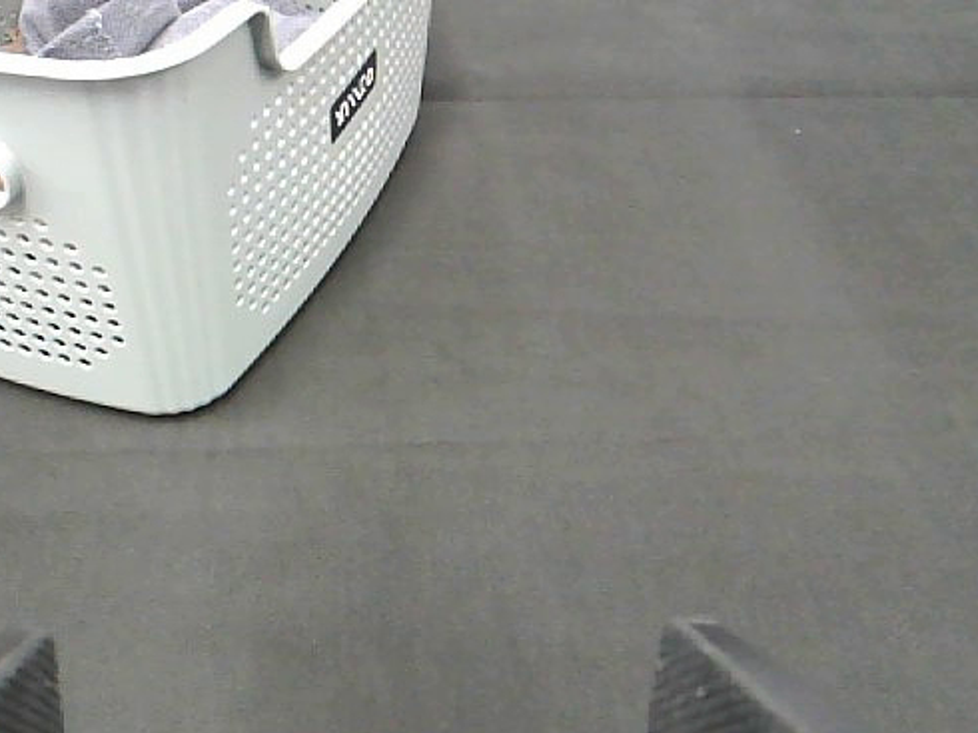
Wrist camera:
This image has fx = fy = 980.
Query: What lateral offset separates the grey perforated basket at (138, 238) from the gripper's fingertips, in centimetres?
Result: Left: 8 cm.
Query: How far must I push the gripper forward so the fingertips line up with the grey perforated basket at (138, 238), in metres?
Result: 0.29 m.
